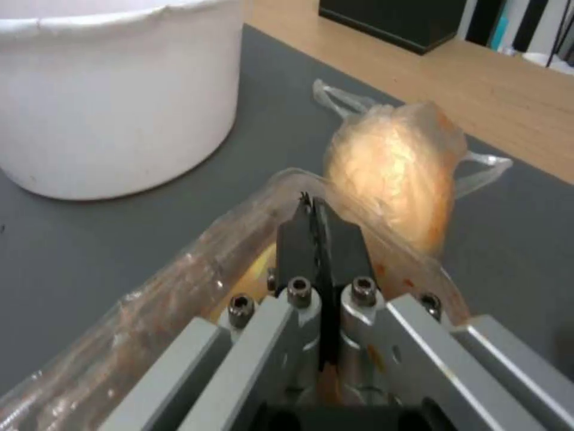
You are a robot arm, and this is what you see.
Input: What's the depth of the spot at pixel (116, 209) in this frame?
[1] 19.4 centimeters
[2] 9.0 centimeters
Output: [1] 19.4 centimeters
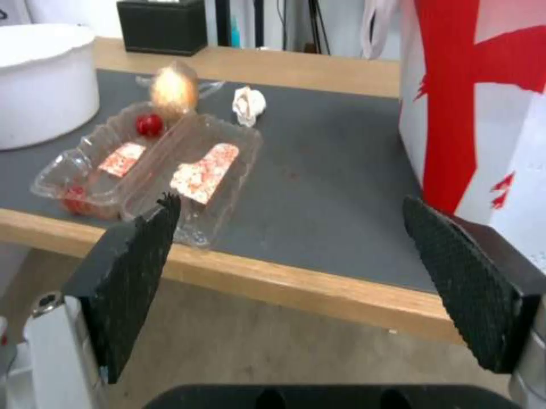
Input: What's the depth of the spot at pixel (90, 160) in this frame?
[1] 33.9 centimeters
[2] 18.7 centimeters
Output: [1] 33.9 centimeters
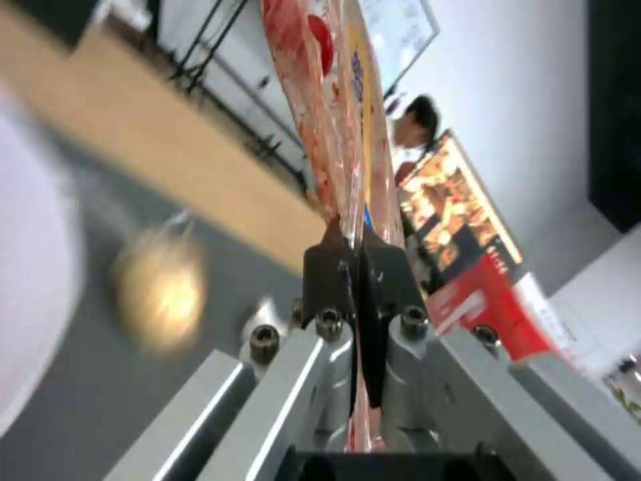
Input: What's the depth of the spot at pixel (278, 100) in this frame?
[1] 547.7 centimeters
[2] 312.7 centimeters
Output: [2] 312.7 centimeters
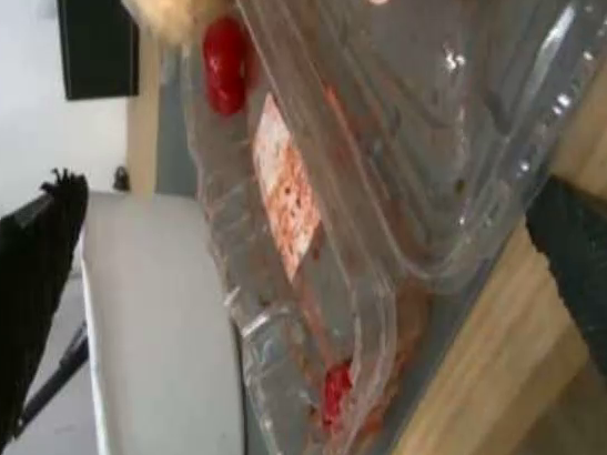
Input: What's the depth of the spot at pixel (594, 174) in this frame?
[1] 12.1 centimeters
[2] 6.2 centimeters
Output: [1] 12.1 centimeters
